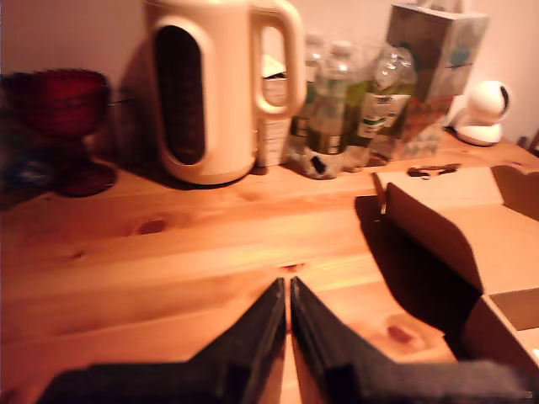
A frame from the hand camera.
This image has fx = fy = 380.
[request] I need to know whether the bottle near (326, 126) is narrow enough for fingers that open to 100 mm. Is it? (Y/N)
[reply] Y.
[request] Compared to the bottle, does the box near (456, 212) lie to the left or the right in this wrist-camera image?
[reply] right
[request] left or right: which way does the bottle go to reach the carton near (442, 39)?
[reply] right
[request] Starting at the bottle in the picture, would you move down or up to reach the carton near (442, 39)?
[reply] up
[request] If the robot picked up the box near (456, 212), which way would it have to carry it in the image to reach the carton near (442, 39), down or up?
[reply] up
